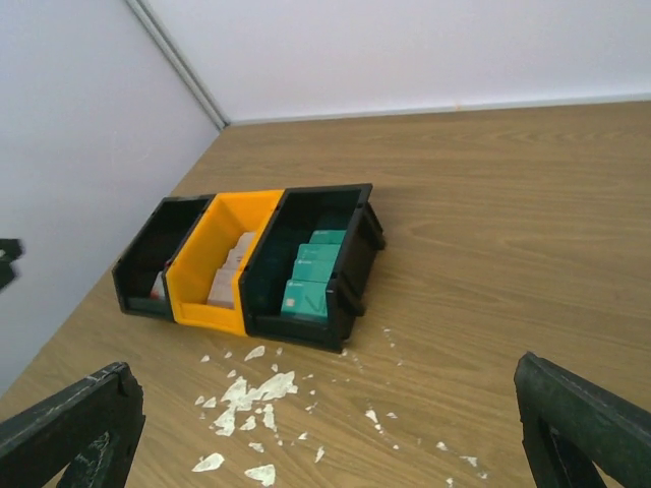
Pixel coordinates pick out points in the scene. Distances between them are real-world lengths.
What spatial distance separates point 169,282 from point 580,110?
1.813 feet

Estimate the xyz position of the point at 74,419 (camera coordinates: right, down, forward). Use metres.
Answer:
(-0.045, 0.031, 0.071)

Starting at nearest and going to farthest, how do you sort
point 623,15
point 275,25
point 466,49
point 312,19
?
point 623,15 → point 466,49 → point 312,19 → point 275,25

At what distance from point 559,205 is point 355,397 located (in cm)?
29.0

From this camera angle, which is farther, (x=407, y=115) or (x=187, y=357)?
(x=407, y=115)

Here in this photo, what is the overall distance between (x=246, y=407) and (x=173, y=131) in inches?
25.03

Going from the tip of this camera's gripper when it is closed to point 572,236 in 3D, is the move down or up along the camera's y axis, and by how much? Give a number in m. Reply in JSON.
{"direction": "up", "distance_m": 0.042}

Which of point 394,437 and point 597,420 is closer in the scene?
point 597,420

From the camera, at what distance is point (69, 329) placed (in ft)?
2.143

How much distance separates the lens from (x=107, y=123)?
732 mm

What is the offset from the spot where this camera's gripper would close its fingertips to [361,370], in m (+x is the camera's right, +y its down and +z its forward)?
(0.034, 0.091, 0.300)

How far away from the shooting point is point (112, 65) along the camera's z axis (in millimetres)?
727

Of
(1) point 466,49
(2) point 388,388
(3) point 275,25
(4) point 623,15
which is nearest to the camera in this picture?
(2) point 388,388

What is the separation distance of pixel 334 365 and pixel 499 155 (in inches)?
12.91

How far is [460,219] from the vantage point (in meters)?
0.461

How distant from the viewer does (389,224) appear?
502mm

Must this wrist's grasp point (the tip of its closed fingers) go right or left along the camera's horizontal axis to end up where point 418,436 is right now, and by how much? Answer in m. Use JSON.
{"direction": "right", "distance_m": 0.077}

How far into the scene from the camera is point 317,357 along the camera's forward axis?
0.426 meters

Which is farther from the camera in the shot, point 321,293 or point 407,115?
point 407,115

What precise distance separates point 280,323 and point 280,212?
0.138 metres

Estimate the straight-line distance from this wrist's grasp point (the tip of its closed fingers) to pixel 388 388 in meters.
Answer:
0.302

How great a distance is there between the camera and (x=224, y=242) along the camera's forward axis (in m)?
0.563

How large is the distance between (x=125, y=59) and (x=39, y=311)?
485mm

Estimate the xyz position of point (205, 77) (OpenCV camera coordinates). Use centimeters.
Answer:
(-25.5, -35.4, 83.3)

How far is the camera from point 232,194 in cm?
54.8

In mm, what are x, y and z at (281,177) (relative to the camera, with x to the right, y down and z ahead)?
(-77, -114, 668)

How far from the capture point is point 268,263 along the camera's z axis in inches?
18.26
